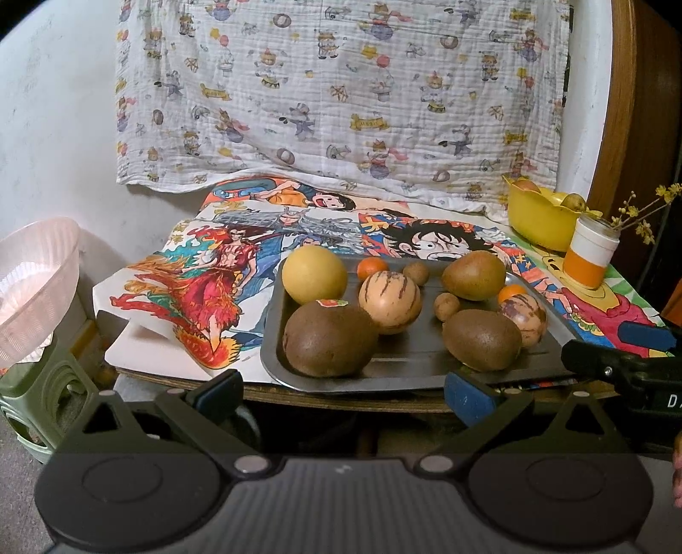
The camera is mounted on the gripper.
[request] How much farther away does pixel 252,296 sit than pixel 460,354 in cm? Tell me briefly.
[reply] Roughly 6.8 cm.
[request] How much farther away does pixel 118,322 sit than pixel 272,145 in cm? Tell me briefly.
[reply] Roughly 30.3 cm.
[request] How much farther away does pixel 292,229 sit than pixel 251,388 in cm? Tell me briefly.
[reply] Roughly 22.8 cm.
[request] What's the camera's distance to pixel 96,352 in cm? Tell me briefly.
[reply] About 84.8 cm.
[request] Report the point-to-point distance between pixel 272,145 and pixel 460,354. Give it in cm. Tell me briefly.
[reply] The distance is about 52.4 cm.
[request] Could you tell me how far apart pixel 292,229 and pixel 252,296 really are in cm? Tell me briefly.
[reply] The distance is about 17.3 cm.
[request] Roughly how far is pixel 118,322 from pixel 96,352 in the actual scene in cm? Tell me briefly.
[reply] My estimate is 15.9 cm.
